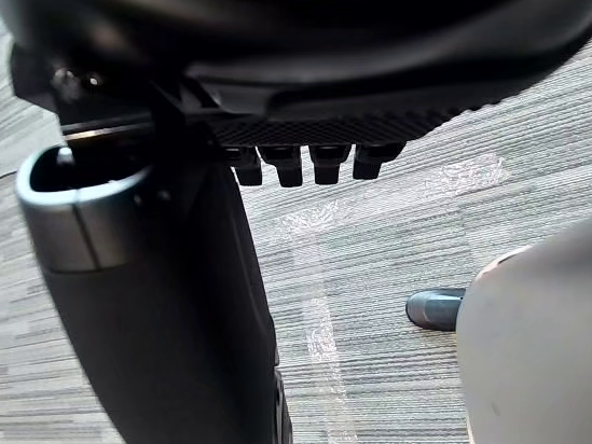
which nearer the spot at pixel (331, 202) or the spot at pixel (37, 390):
The spot at pixel (331, 202).
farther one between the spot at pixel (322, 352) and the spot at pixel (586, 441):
The spot at pixel (322, 352).
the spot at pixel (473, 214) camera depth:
21 in.
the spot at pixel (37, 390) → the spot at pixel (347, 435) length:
34 in.
